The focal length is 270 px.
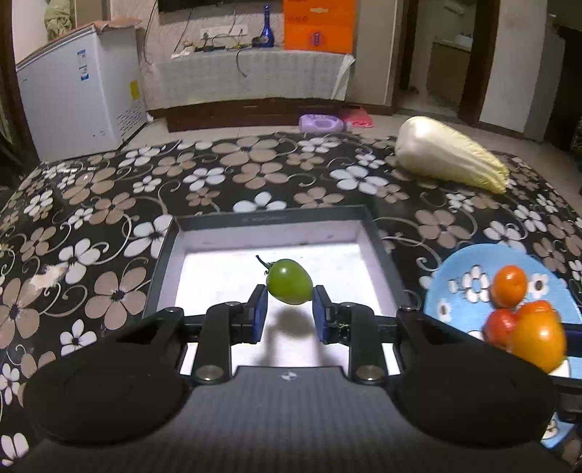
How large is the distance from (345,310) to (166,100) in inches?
72.05

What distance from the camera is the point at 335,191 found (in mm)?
336

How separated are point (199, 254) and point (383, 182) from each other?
25.8 cm

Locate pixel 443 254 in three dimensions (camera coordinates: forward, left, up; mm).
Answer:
(258, -165, -27)

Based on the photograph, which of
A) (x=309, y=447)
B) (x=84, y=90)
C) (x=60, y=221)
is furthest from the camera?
(x=84, y=90)

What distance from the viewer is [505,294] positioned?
0.181 m

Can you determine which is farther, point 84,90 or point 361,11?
point 361,11

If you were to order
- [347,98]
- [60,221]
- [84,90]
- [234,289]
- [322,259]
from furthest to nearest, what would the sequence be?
[347,98], [84,90], [60,221], [322,259], [234,289]

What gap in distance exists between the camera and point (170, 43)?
153.7cm

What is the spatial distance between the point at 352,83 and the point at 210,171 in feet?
6.236

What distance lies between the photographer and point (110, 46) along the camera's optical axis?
1.106 metres

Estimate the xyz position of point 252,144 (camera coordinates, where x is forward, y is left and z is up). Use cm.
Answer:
(43.7, 6.3, 14.1)

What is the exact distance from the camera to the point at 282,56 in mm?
1359

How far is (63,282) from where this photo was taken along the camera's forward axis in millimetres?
212

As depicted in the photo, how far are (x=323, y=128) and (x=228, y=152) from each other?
48.78 inches

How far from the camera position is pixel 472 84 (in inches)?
76.18

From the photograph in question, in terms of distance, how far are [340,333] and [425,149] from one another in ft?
1.049

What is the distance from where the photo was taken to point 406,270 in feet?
0.795

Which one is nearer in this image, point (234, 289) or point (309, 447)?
point (309, 447)

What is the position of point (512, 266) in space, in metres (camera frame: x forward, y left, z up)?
(0.190, -0.208, -0.035)

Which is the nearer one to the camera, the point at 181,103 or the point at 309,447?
the point at 309,447

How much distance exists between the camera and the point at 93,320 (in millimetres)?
187

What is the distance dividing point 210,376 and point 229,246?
0.648ft
